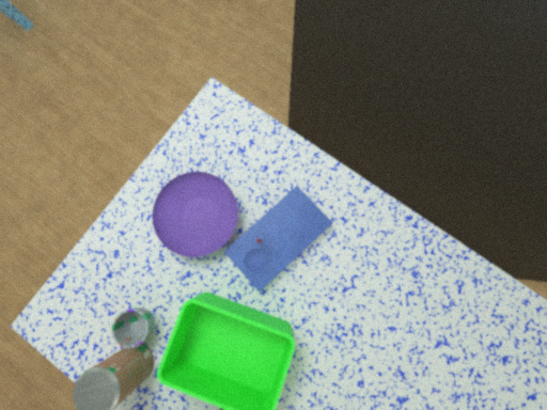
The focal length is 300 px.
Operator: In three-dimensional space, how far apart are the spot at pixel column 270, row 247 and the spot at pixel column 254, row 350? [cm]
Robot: 18.2 cm
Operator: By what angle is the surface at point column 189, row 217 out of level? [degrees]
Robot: 0 deg
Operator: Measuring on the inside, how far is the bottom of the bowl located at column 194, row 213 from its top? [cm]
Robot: 3.7 cm
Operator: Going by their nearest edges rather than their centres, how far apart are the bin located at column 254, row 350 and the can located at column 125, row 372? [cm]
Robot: 4.0 cm
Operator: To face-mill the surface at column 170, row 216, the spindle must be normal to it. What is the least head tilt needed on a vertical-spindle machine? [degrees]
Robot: 33 deg
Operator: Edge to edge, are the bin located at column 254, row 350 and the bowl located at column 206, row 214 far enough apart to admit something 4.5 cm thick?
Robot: yes
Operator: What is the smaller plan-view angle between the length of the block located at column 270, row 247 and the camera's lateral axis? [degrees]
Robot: 42 deg
